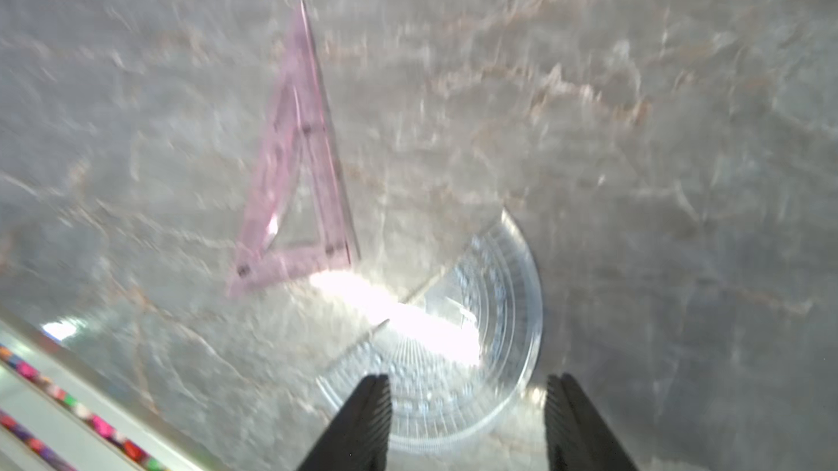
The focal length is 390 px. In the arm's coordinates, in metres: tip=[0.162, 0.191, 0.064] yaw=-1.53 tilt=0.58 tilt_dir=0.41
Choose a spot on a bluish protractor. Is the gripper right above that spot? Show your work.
Bluish protractor: pixel (505, 299)
Going straight down, the gripper lands at: (496, 335)
Offset right in the image ≈ 0.004 m
Offset up in the image ≈ 0.013 m
Image right, in the arm's axes = (cos(yaw), sin(yaw)) = (cos(-1.53), sin(-1.53)) = (0.041, -0.999)
Image up, in the arm's axes = (-sin(yaw), cos(yaw)) = (0.999, 0.041)
Move = offset right × image right + offset up × image up = 0.004 × (0.041, -0.999) + 0.013 × (0.999, 0.041) = (0.013, -0.003) m
Goal = tip + move = (0.162, 0.191) + (0.013, -0.003) = (0.175, 0.188) m
Length of the move = √(0.013² + (-0.003)²) = 0.013 m
Lined up (within 0.02 m)? 0.013 < 0.02, so yes
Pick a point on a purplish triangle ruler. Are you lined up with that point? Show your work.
Purplish triangle ruler: pixel (304, 262)
Going straight down, the gripper lands at: (496, 335)
Offset right in the image ≈ -0.083 m
Offset up in the image ≈ 0.023 m
Image right, in the arm's axes = (cos(yaw), sin(yaw)) = (cos(-1.53), sin(-1.53)) = (0.041, -0.999)
Image up, in the arm's axes = (-sin(yaw), cos(yaw)) = (0.999, 0.041)
Move = offset right × image right + offset up × image up = -0.083 × (0.041, -0.999) + 0.023 × (0.999, 0.041) = (0.020, 0.084) m
Goal = tip + move = (0.162, 0.191) + (0.020, 0.084) = (0.182, 0.275) m
Length of the move = √(0.020² + 0.084²) = 0.086 m
Lined up (within 0.02 m)? 0.086 ≥ 0.02, so no
